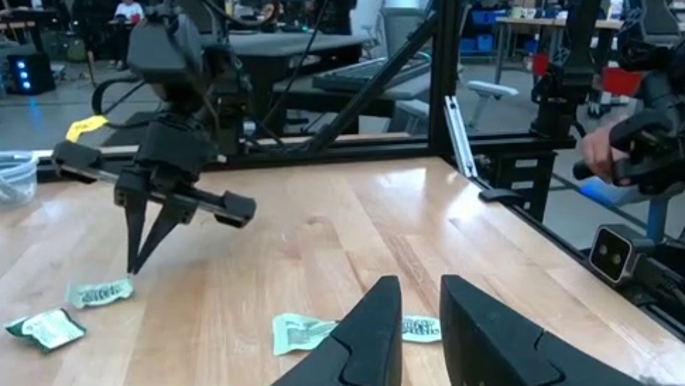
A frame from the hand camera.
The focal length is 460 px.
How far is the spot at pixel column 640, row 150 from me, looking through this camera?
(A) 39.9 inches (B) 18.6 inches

B

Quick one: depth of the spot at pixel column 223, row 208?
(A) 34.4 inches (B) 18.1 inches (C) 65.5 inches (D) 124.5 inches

B

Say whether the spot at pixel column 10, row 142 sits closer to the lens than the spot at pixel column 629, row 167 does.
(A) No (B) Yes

A

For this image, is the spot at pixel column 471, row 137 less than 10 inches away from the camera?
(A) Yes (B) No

B

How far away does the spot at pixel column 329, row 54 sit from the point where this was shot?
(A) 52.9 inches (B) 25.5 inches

A

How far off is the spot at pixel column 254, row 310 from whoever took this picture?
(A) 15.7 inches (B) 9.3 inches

A

